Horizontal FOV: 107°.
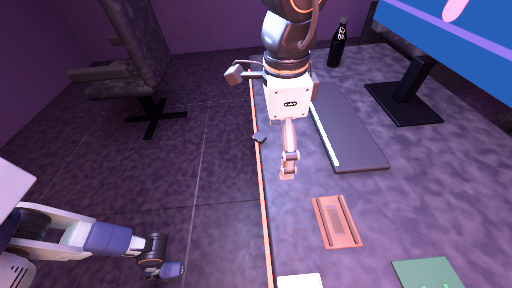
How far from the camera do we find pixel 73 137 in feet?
6.144

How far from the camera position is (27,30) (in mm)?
2161

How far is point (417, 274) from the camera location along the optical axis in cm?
40.1

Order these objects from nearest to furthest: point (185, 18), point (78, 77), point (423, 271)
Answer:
point (423, 271) → point (78, 77) → point (185, 18)

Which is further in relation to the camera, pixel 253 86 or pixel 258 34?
pixel 258 34

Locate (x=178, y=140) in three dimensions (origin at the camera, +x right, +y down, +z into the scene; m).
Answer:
(-0.718, -0.032, 1.756)

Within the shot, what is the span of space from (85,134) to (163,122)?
2.516 ft

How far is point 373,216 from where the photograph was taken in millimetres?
492

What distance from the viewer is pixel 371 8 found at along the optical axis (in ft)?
7.582

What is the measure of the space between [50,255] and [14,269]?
0.113 metres

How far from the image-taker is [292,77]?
0.257 metres

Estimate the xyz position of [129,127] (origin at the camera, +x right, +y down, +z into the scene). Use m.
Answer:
(-1.282, -0.167, 1.920)

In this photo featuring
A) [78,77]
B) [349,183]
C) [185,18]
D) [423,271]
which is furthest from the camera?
[185,18]

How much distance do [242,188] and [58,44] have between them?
125.94 inches

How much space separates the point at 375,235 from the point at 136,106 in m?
2.450

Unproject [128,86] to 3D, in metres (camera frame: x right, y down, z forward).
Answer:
(-0.930, -0.419, 1.382)

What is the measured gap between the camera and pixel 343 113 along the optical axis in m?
0.728

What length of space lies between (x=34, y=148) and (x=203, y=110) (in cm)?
161.3

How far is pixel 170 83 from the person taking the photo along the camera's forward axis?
244.3 centimetres

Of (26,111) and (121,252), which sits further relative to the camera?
(26,111)

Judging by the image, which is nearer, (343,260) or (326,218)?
(343,260)

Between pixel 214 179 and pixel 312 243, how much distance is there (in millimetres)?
1096

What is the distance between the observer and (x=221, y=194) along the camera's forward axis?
136.9 cm
